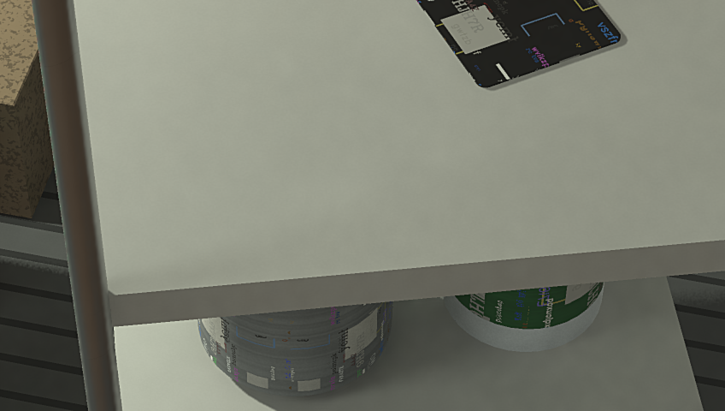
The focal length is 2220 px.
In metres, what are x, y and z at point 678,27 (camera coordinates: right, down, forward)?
(0.106, -0.059, 0.746)

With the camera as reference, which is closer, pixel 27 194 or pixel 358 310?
pixel 358 310

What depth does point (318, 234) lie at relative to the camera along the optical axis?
68.4 cm

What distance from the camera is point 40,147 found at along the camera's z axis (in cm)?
121.0

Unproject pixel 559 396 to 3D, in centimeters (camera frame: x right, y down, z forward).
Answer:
(7.8, 7.6, 88.5)

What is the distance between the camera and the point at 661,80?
729 millimetres

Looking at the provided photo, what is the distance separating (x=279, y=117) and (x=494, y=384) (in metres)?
0.214

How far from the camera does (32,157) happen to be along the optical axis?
119.8 cm

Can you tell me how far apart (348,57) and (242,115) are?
0.141 ft

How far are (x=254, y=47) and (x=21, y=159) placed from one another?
46.7 centimetres

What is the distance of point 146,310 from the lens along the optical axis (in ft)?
2.214

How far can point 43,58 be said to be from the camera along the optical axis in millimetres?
585

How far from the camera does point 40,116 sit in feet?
3.936

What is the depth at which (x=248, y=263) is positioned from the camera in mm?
676

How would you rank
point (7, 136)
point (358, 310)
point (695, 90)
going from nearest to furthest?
point (695, 90) < point (358, 310) < point (7, 136)

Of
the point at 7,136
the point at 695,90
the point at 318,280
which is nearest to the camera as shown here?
the point at 318,280

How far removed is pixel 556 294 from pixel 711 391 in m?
0.299

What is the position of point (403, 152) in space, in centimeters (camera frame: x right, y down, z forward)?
(1.3, -1.7, 70.7)

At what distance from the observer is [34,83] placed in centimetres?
117.8

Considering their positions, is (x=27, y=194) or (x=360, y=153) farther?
(x=27, y=194)

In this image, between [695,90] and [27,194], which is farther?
[27,194]

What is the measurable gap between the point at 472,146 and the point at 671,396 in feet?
0.718

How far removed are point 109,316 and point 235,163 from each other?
6.7 centimetres
